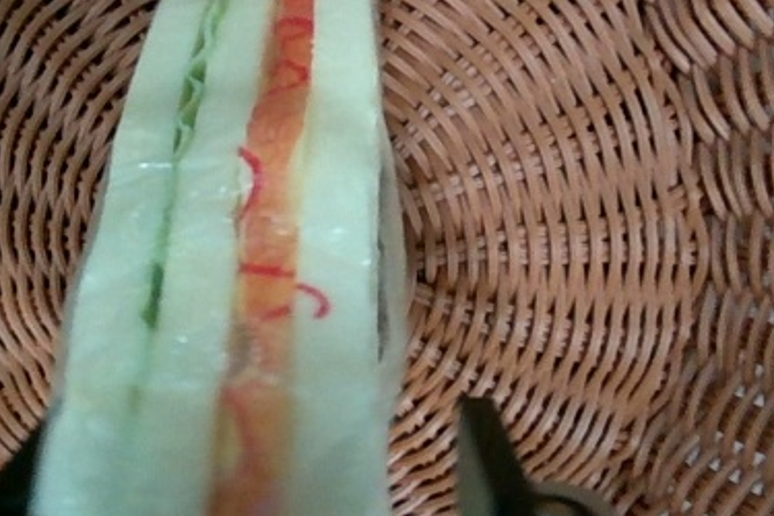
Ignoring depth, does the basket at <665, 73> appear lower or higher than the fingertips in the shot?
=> higher
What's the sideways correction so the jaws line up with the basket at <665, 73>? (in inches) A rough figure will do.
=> right 4in
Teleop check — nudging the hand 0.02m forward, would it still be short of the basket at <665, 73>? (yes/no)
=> yes
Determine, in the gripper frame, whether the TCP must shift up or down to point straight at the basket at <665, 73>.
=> up
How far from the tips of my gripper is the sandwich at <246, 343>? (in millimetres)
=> 49mm
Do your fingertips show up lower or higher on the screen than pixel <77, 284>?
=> lower
